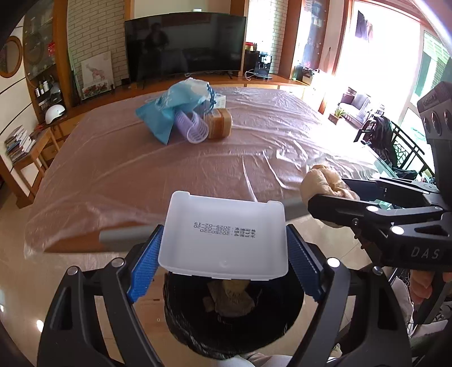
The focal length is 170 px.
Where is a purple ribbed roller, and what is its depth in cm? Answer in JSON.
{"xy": [192, 130], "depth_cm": 24.1}
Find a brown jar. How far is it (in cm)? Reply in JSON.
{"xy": [219, 124], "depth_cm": 25.3}
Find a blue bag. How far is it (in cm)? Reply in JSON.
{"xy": [174, 108], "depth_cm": 25.2}
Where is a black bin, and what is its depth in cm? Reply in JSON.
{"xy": [234, 319], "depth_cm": 31.9}
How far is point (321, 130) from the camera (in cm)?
34.0
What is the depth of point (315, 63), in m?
1.839
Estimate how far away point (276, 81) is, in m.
1.733
